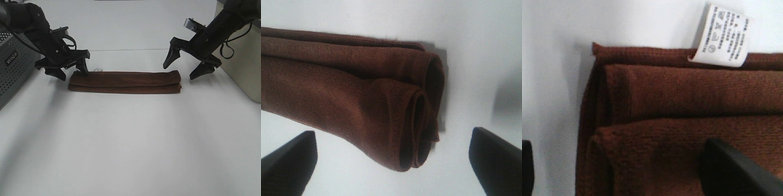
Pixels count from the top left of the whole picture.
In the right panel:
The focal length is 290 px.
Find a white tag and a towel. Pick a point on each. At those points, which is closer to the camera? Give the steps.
White tag: at (720, 35), depth ≈ 14.8 cm
Towel: at (690, 149), depth ≈ 11.9 cm
Comparison: 11.9 < 14.8
Answer: towel
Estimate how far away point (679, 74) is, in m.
0.135
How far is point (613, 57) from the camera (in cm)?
13.9
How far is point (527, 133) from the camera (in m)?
0.138
